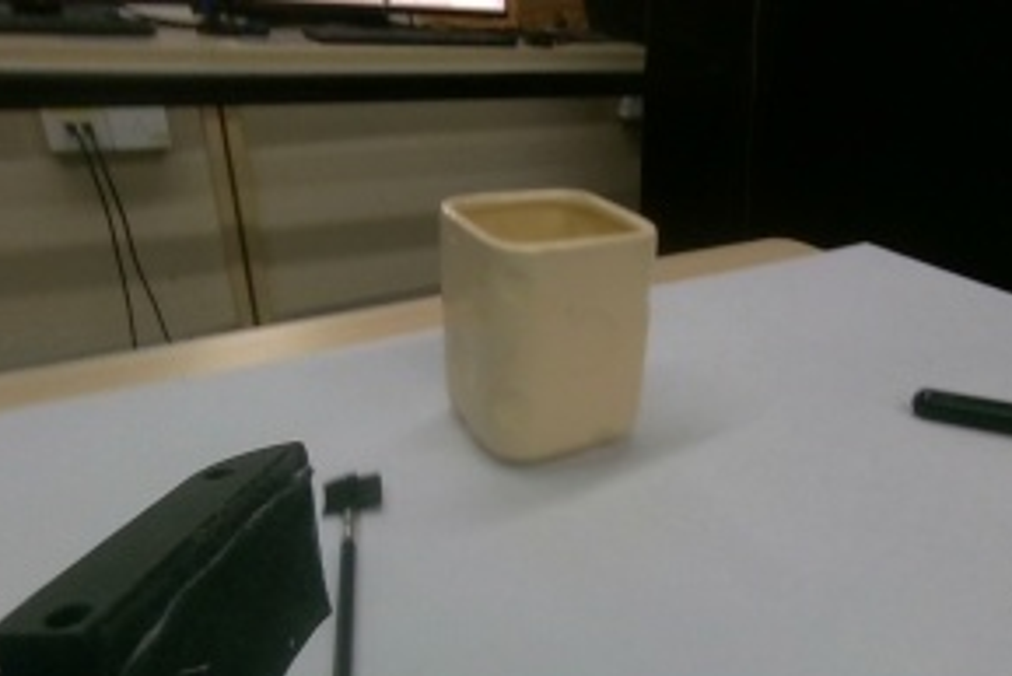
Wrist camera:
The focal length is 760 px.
Need to know how long the cup is before moving on. (in centimeters) A rough figure will do. Don't use digits.
Answer: thirteen centimetres
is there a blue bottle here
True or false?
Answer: false
